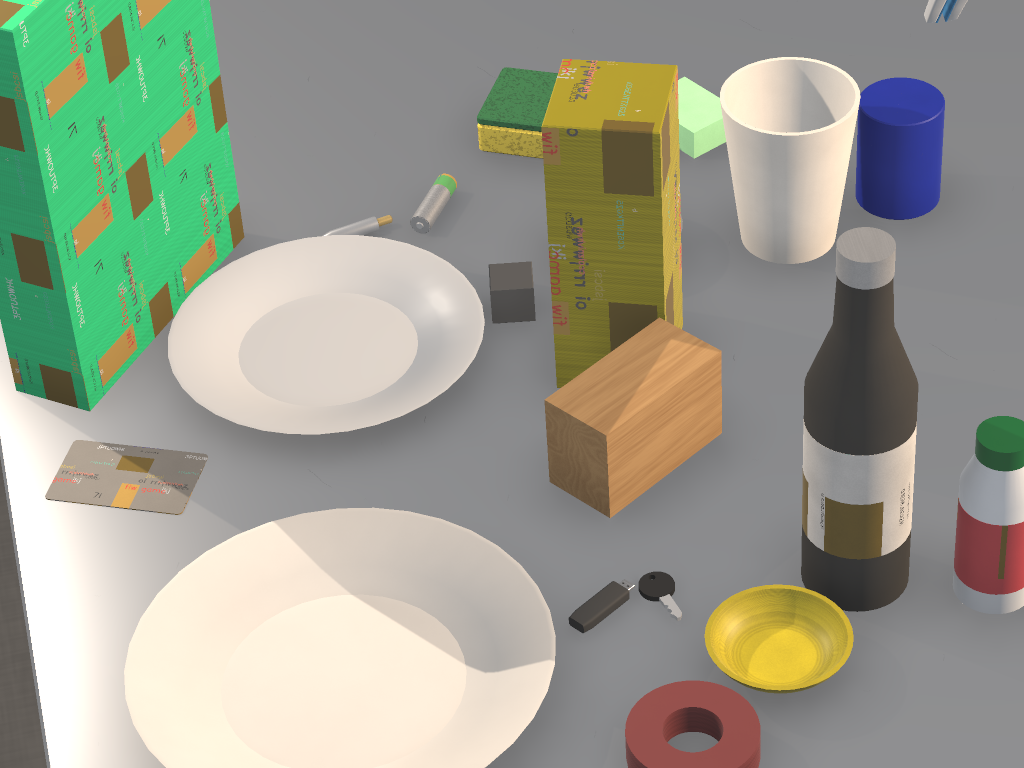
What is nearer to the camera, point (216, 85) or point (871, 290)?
point (871, 290)

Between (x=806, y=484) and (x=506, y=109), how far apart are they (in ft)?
1.56

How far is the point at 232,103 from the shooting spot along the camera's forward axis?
1928mm

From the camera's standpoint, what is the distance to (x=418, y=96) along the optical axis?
1.92m

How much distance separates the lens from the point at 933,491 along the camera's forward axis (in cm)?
157.7

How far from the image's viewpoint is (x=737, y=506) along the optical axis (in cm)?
157.6

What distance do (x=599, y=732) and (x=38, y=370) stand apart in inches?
17.66

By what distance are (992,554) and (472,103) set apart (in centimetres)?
60.0

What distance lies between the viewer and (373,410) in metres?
1.64

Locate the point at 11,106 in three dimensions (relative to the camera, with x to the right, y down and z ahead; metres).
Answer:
(-0.282, -0.156, 1.535)

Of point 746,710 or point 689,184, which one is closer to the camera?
point 746,710

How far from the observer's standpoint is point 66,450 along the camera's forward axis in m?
1.65

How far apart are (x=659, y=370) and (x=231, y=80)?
1.693 ft

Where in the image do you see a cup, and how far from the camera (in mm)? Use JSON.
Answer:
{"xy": [789, 167], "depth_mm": 1689}

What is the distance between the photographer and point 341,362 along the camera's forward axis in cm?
169.1

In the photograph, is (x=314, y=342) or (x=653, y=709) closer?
(x=653, y=709)

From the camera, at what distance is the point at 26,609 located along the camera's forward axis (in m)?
1.54

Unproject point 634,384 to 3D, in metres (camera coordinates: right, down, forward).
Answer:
(0.070, 0.000, 1.567)

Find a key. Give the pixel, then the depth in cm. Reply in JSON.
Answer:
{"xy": [660, 591], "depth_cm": 152.1}
